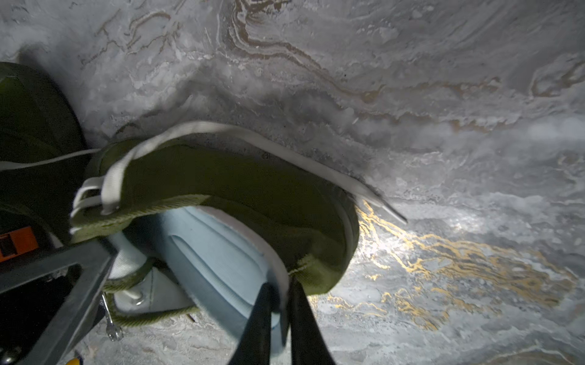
Q: In three-dimensional space, how far apart are pixel (412, 81) and pixel (100, 286) (inches)?
A: 8.8
Q: Estimate how far from the lens pixel (385, 102) is. (in inches)
A: 5.2
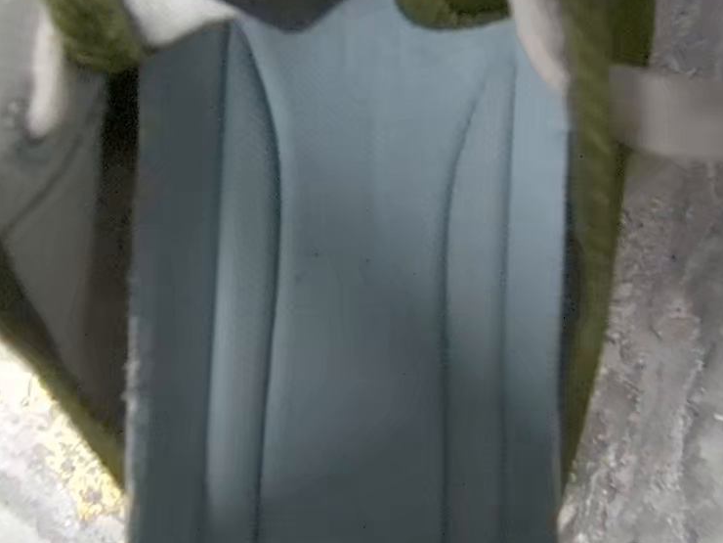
Q: In three-dimensional space, how far apart are pixel (108, 541) and pixel (677, 44) (inches)?
A: 7.4
Q: Estimate how far from the lens pixel (108, 541) is. (in inches)
A: 6.9
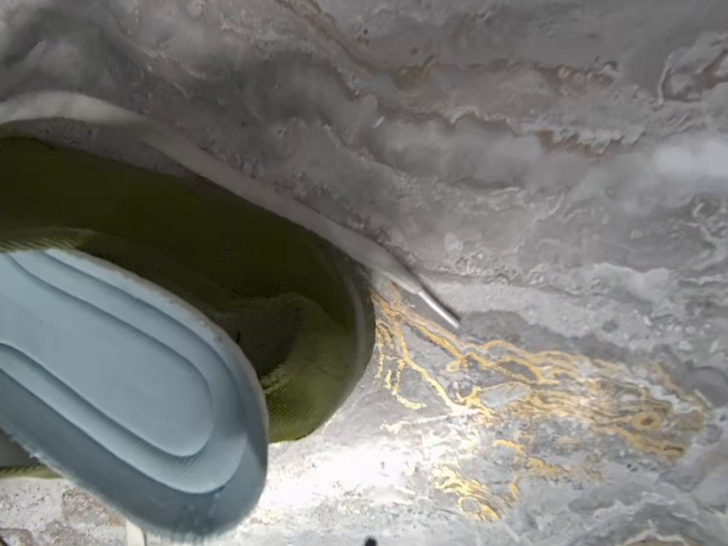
Q: In three-dimensional space, how far apart are pixel (629, 23) and the marble table at (633, 123) (inches)?
A: 1.1
Q: Estimate how far from the lens the marble table at (633, 123) is. (in inches)
A: 7.1
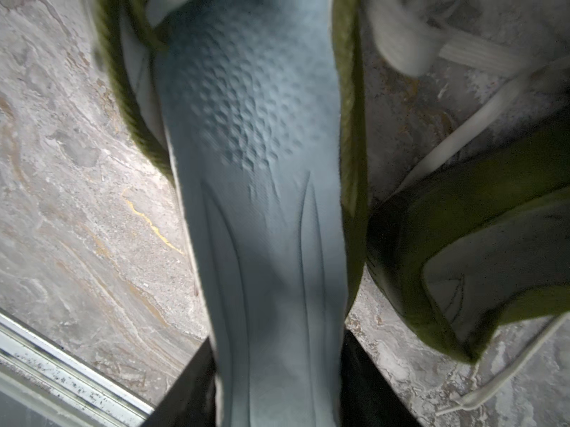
Q: In three-dimensional space, how far apart are pixel (493, 101) and pixel (109, 140) (inches)?
A: 9.2
Q: Estimate how far from the lens pixel (401, 396) is. (in inches)
A: 8.0
